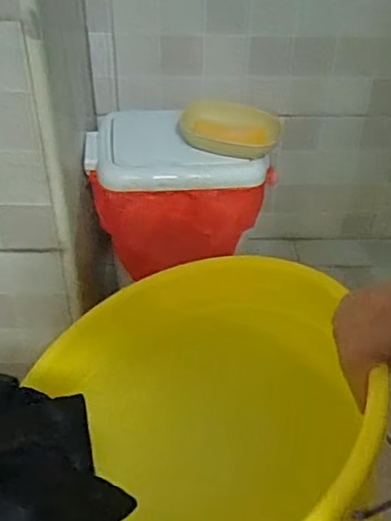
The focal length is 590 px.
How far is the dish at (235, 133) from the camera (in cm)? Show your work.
Opposite edges: (178, 120), (279, 138)
Real size ≈ 15.2 cm
Size in pixels = √((279 − 178)² + (138 − 120)²) = 103 px
Depth = focal length × real size / size in pixels = 590 × 15.2 / 103 = 87.1 cm
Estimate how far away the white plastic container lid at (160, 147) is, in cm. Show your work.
Opposite edges: (83, 162), (268, 156)
Real size ≈ 27.9 cm
Size in pixels = √((268 − 83)² + (162 − 156)²) = 185 px
Depth = focal length × real size / size in pixels = 590 × 27.9 / 185 = 89.0 cm
